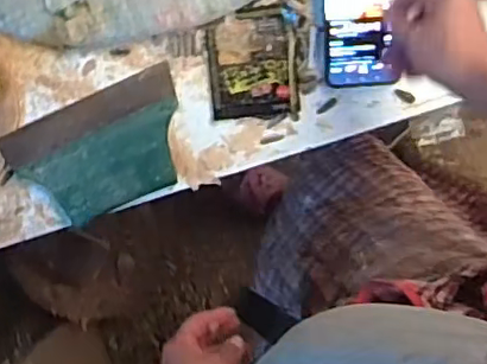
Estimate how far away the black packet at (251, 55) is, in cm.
71.5
